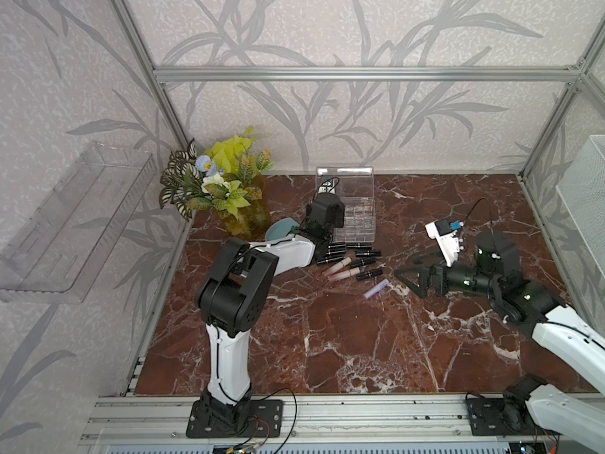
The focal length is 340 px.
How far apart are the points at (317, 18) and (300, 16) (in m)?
0.044
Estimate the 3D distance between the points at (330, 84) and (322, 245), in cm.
51.1
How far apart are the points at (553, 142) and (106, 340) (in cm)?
138.6
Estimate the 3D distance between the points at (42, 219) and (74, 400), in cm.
38.9
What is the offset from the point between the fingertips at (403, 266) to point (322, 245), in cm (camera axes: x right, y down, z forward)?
-17.6, -4.0, 3.0
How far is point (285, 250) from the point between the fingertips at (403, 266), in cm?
26.1
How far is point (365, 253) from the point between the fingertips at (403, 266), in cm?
28.1
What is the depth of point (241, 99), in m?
1.043
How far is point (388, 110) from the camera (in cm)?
108.4
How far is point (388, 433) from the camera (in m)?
0.741
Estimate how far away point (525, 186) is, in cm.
123.8
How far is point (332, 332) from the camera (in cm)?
87.5
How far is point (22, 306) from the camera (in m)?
0.613
